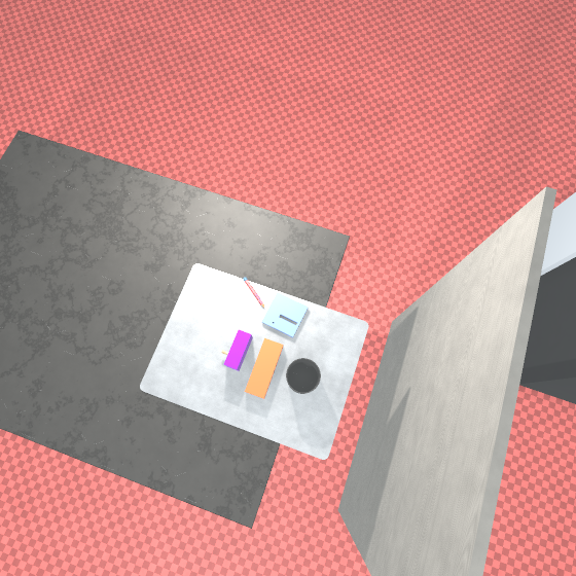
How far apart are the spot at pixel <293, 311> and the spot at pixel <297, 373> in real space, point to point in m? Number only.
0.171
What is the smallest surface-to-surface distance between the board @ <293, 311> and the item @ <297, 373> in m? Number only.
0.067
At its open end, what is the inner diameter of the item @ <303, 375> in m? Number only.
0.083
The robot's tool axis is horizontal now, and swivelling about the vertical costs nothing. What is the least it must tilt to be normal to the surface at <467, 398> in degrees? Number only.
0
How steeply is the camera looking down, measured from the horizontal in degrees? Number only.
74
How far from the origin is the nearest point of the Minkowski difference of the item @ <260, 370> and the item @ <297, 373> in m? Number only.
0.034
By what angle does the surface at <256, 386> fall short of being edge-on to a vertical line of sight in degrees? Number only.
90
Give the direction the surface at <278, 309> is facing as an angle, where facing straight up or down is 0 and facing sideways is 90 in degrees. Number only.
1
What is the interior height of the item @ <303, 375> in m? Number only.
0.059
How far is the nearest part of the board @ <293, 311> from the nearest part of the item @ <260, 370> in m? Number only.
0.032
